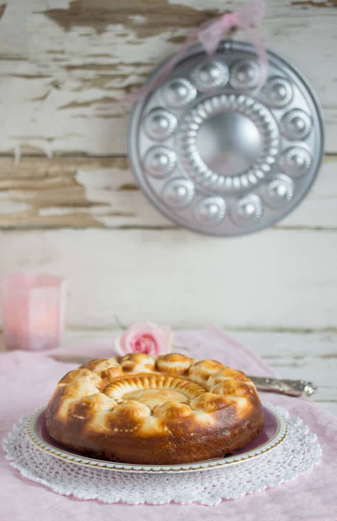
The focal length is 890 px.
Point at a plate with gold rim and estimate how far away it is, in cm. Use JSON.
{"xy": [244, 454], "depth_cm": 90.4}
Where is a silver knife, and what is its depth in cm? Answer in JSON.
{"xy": [258, 381], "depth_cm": 118.1}
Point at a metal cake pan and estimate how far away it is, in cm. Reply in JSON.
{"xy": [226, 140], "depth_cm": 151.9}
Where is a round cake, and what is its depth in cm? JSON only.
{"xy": [155, 409], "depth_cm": 93.7}
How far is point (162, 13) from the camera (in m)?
1.548
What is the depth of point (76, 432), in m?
0.923
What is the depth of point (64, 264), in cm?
162.9
